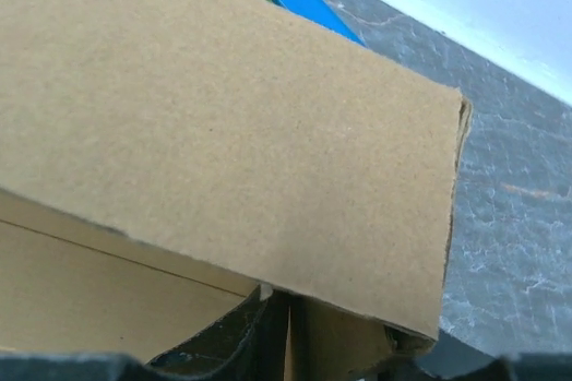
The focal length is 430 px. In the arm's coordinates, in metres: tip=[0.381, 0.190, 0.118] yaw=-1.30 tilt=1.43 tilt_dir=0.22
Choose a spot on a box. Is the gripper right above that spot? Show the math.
Box: at (182, 154)
Where the gripper would land: (321, 277)
Error right in the image ≈ -0.050 m
Error up in the image ≈ -0.012 m (as if seen from straight overhead; perspective puts the point's pixel above the landing spot)
Image right, in the arm's axes = (cos(yaw), sin(yaw)) = (cos(-1.30), sin(-1.30)) = (0.267, -0.964)
Image up, in the arm's axes = (-sin(yaw), cos(yaw)) = (0.964, 0.267)
Move = error right × image right + error up × image up = -0.050 × (0.267, -0.964) + (-0.012) × (0.964, 0.267) = (-0.025, 0.045) m
Target = tip + move = (0.381, 0.190) + (-0.025, 0.045) = (0.356, 0.235) m
Distance to move = √((-0.025)² + 0.045²) = 0.051 m
Lined up (within 0.02 m)? 0.051 ≥ 0.02, so no
